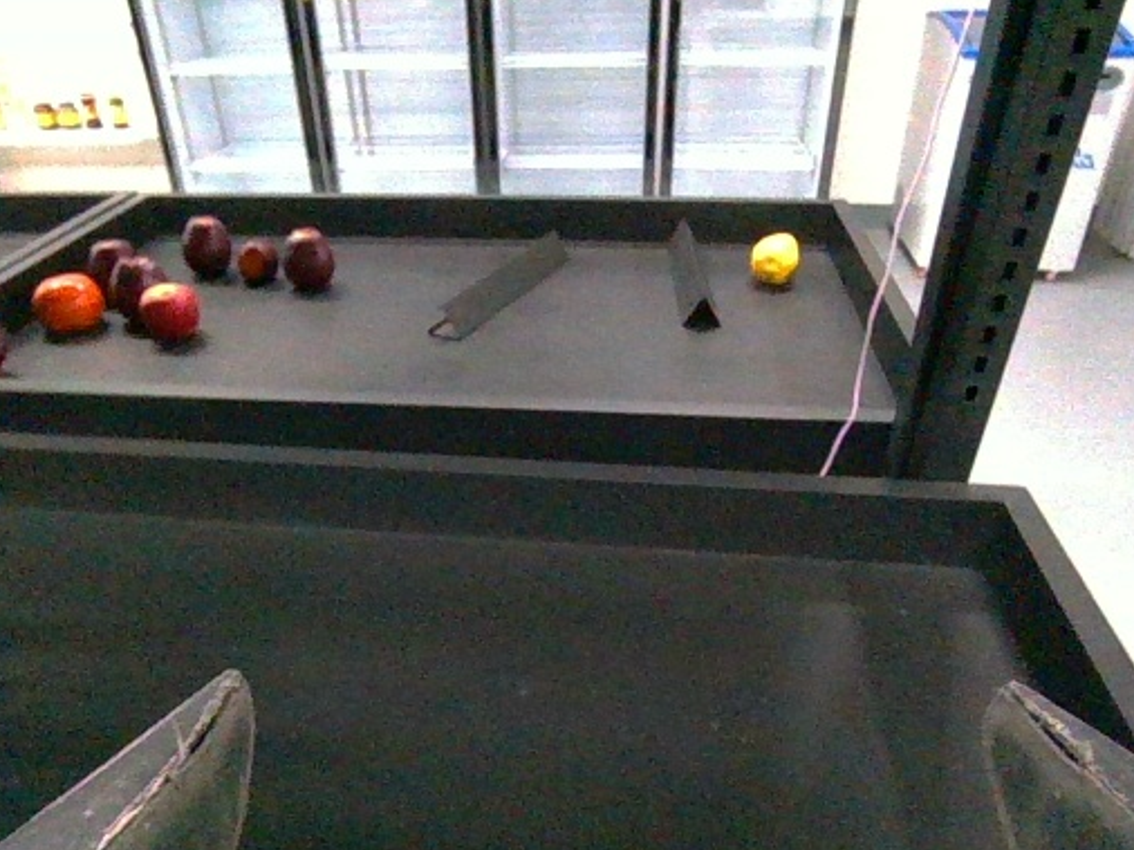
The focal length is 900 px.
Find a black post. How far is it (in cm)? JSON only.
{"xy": [1054, 12], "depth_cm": 56.7}
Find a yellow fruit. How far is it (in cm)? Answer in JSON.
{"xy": [776, 252], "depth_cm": 131.1}
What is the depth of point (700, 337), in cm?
116.1
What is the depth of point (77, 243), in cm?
133.8
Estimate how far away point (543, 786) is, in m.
0.580
